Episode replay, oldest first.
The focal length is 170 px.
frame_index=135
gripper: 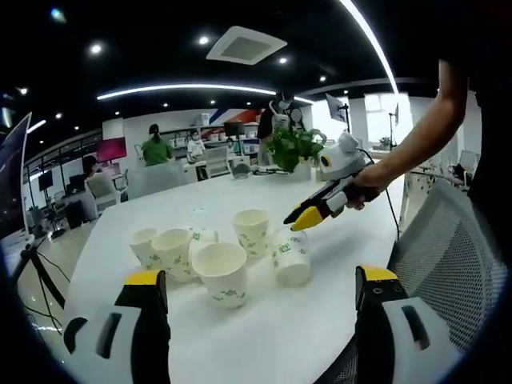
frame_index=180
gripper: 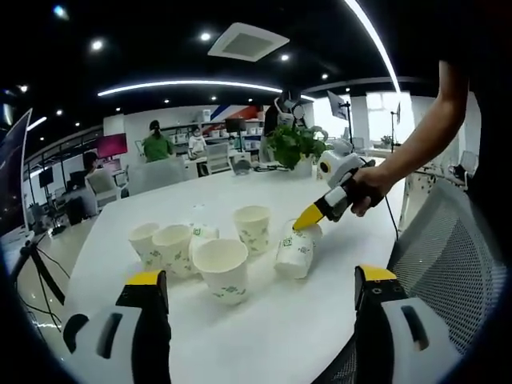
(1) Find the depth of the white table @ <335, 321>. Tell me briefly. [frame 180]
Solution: Estimated at 15.6 cm.
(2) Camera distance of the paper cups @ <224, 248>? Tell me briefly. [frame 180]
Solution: Approximately 23.4 cm.
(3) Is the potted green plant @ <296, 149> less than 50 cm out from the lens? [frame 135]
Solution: no
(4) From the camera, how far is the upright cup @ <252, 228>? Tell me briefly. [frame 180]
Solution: About 29.4 cm from the camera.
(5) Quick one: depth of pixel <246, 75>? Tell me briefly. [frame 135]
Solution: Looks like 364.6 cm.
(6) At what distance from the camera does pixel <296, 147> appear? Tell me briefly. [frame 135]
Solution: Close to 82.8 cm.
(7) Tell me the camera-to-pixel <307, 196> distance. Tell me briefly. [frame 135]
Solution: It's roughly 65.4 cm from the lens.
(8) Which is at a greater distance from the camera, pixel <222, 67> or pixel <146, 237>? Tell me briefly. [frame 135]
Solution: Looks like pixel <222, 67>.
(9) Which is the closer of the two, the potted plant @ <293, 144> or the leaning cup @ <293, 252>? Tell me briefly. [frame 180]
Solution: The leaning cup is closest.
